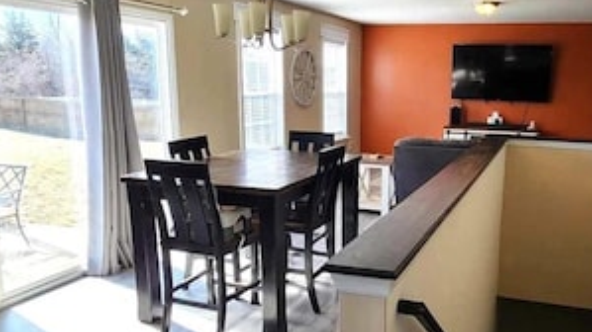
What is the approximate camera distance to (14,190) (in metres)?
3.90

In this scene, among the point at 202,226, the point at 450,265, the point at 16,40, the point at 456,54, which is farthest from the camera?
the point at 456,54

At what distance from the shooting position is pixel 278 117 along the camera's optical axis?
6.38 meters

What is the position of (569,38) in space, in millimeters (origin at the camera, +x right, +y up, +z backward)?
(3970, 1856, -7007)

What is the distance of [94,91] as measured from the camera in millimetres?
4037

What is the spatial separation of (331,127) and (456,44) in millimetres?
2325

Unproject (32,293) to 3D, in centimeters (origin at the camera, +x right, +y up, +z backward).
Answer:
(-170, -86, -386)

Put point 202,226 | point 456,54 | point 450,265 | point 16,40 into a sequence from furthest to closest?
point 456,54 > point 16,40 > point 202,226 > point 450,265

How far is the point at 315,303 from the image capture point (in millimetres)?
3469

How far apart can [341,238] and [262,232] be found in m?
1.54

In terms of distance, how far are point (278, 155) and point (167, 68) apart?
1.34 meters

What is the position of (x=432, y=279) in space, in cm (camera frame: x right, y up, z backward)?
(46, -38, -167)

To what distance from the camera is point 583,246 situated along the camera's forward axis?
367cm

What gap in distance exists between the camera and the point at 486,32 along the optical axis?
298 inches

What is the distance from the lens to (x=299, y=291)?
12.4 ft

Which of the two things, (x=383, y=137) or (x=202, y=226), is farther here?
(x=383, y=137)

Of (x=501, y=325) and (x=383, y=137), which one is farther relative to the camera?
(x=383, y=137)

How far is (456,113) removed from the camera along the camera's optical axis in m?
7.96

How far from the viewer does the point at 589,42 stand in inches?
271

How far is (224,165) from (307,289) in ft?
3.42

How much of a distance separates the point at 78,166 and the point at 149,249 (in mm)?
1238

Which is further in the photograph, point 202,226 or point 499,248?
point 499,248

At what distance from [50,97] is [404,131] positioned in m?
5.61
